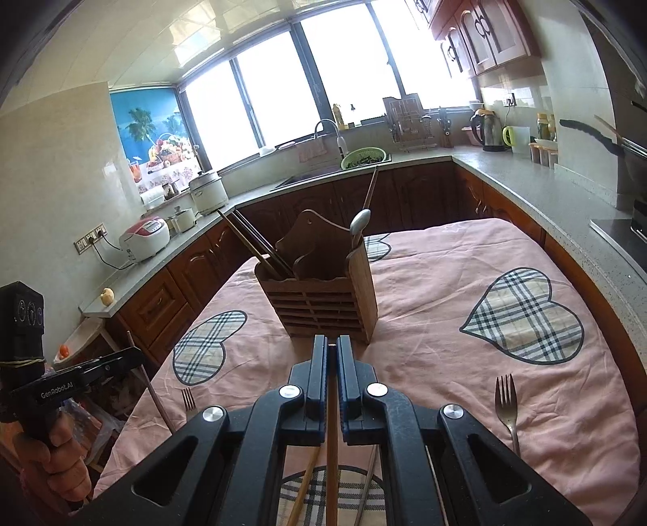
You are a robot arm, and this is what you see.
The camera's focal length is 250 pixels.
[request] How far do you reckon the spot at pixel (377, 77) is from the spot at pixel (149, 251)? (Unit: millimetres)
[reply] 2060 mm
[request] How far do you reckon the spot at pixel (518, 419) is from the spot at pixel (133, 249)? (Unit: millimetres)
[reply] 1618 mm
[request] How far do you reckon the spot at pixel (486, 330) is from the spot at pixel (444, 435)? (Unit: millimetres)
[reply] 301 mm
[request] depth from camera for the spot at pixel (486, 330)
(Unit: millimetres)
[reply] 289 mm
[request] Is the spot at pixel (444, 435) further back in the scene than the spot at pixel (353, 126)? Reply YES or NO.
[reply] NO
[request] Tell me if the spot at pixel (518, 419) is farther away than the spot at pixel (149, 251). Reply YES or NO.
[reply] NO
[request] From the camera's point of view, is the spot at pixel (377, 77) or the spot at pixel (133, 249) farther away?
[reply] the spot at pixel (377, 77)
